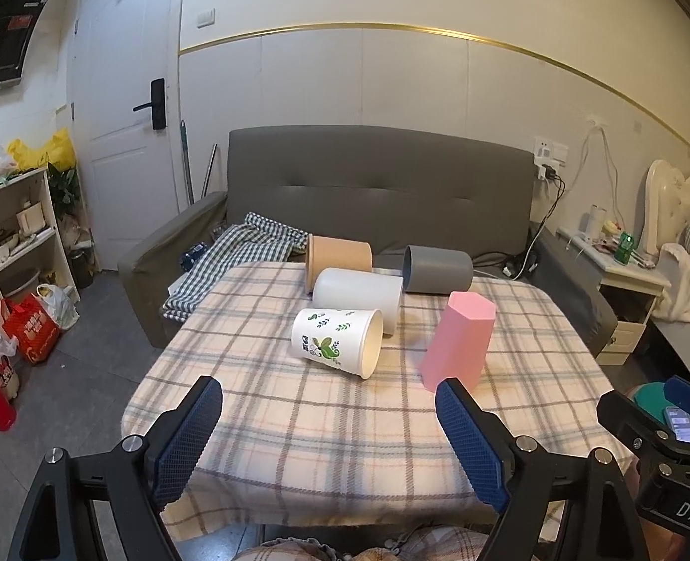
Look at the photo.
Which has the lower depth value, the tan cup near 338,255 or the grey sofa near 378,176?
A) the grey sofa
B) the tan cup
B)
between the white cup near 357,295 and the printed paper cup near 336,341 which is further from camera
A) the printed paper cup
B) the white cup
B)
Estimate the camera's range to the point at 446,287.
A) 450 mm
B) 795 mm
A)
distance from the point at 581,278 to the grey cup near 438,269?
A) 2623 mm
B) 620 mm
C) 1275 mm
B)
Between the printed paper cup near 336,341 and the tan cup near 338,255, how far is it?
A) 157 mm
B) 236 mm
A)
How far is the point at 98,245 from me, looking through this camera?
A) 769 mm
B) 1485 mm
B)
Depth estimate for the table near 340,436, please.
A) 141 mm
B) 245 mm
B)
